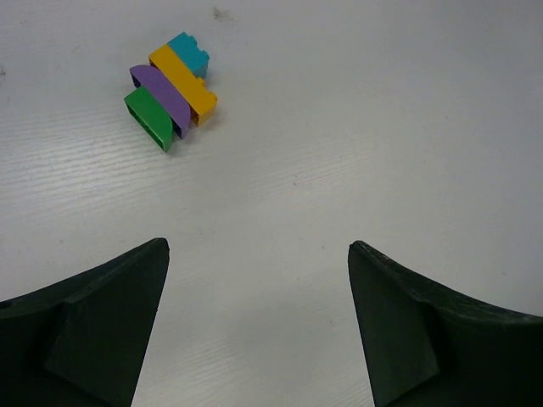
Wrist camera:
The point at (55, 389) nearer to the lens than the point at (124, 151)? yes
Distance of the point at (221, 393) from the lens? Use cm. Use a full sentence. In this image, the depth of the point at (221, 393) is roughly 29.2 centimetres.
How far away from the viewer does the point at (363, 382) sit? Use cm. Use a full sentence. Along the camera's viewing axis, the point at (363, 382) is 32.9 centimetres out.
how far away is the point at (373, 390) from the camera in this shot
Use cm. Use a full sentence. From the viewpoint of this photo, the point at (373, 390) is 11.4 centimetres away.
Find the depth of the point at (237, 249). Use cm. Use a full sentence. Relative to the camera, the point at (237, 249) sits at a depth of 30.5 centimetres.
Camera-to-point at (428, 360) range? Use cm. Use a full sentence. Seen from the camera, the point at (428, 360) lies at a depth of 7.5 centimetres.
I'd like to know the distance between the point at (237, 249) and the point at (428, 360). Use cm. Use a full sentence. The 3D distance between the point at (237, 249) and the point at (428, 360) comes to 23.9 centimetres.
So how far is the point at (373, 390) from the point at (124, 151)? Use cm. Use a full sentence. The point at (373, 390) and the point at (124, 151) sit about 26.0 centimetres from each other.
